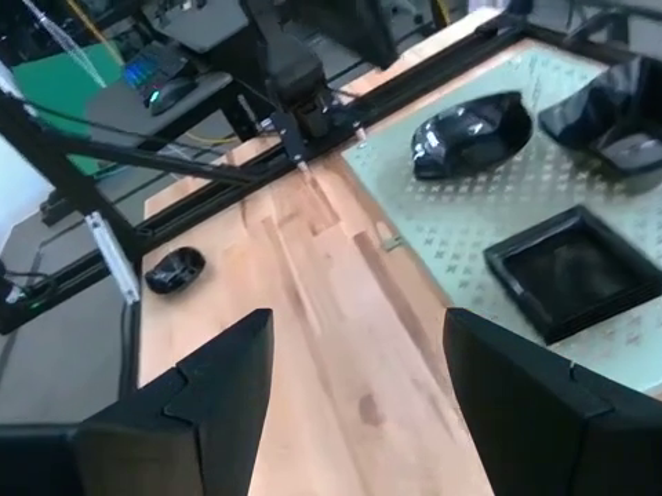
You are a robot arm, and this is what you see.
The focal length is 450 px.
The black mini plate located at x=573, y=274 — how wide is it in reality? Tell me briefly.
Somewhere near 6.3 cm.

